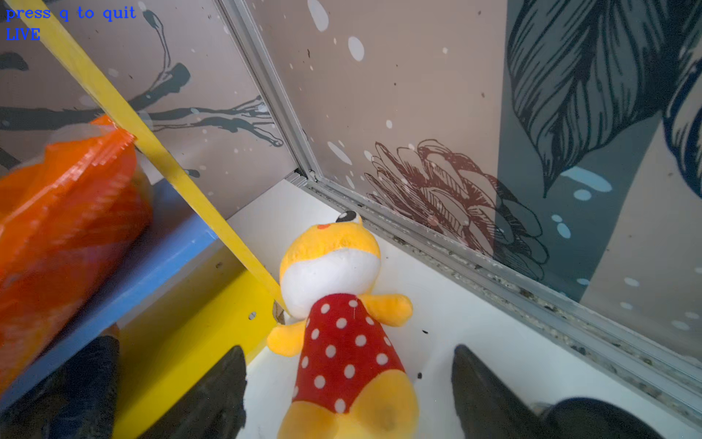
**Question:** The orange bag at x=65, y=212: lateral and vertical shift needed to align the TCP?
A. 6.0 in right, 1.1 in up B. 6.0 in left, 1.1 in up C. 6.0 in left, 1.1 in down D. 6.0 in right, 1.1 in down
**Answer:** B

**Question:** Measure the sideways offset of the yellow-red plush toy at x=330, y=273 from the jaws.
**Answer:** 0.6 in left

